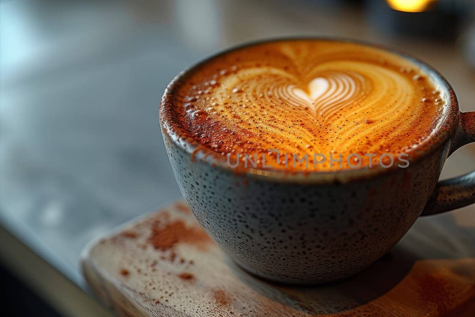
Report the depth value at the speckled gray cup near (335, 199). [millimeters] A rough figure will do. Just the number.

254

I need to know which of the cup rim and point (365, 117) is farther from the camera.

point (365, 117)

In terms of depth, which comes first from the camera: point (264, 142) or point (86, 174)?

point (264, 142)

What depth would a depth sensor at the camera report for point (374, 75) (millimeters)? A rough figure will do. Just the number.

316

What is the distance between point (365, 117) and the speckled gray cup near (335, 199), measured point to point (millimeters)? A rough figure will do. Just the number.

47

